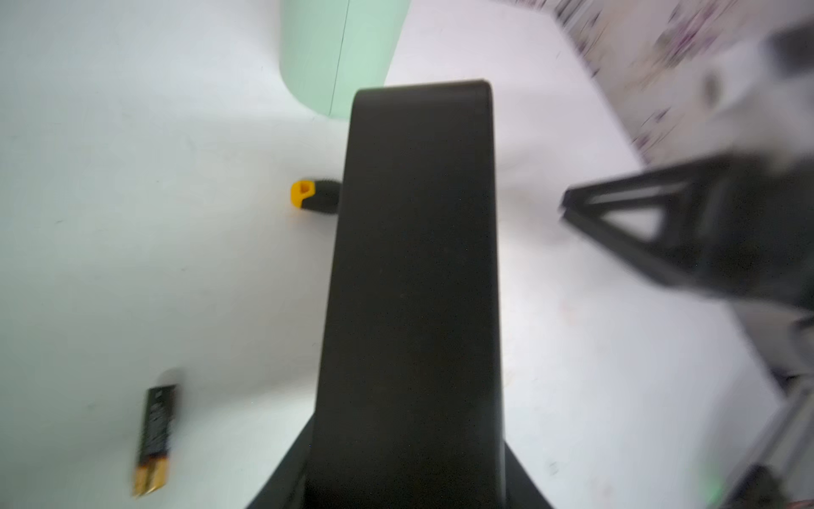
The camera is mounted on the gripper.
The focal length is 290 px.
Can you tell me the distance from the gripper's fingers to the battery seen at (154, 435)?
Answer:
Roughly 0.158 meters.
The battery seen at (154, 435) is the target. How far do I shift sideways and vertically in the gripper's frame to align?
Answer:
0.138 meters left, 0.069 meters down.
